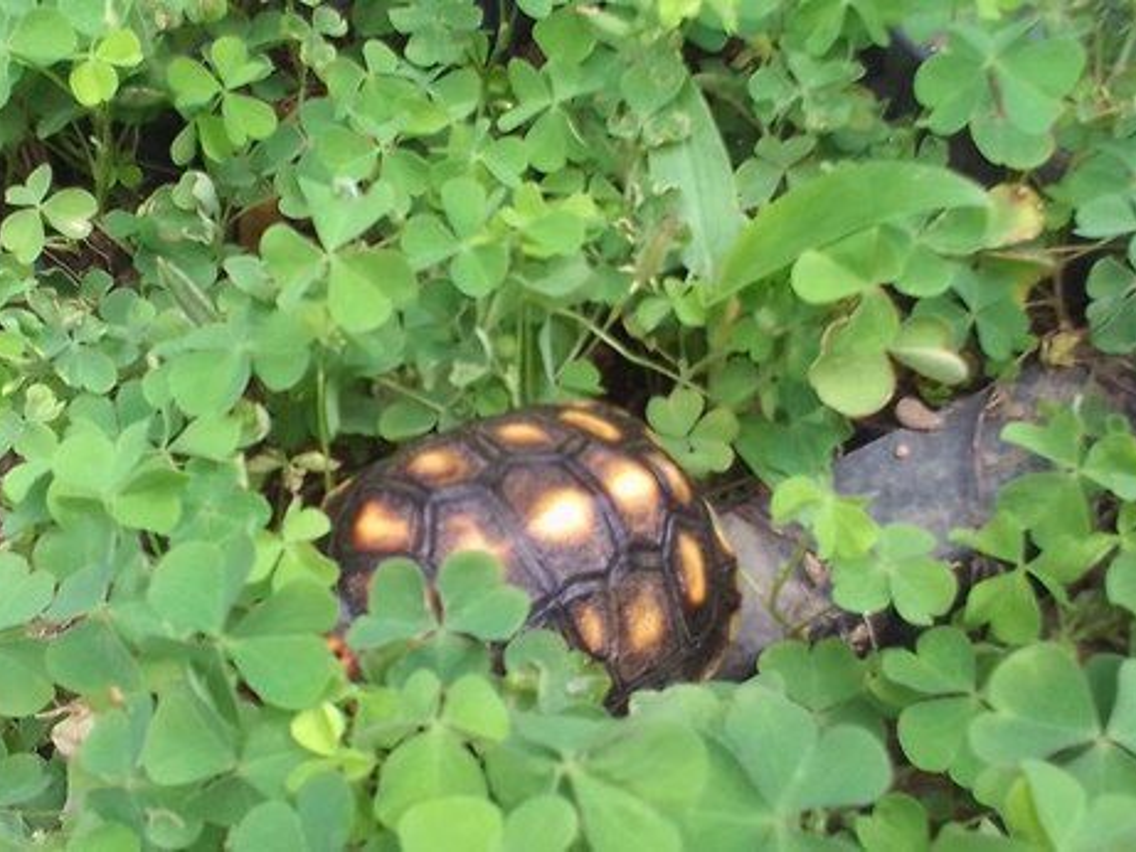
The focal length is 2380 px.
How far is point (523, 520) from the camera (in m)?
0.512
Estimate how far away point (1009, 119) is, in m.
0.546
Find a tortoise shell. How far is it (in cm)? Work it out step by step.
Pixel: (560, 533)
Opposite edges: (368, 469), (738, 597)
Size in pixels = √((738 − 368)² + (597 − 469)²) = 392 px
Physical size ≈ 8.5 cm
Distance from the camera = focal length × physical size / size in pixels = 2380 × 8.5 / 392 = 51.6 cm
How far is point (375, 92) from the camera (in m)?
0.574
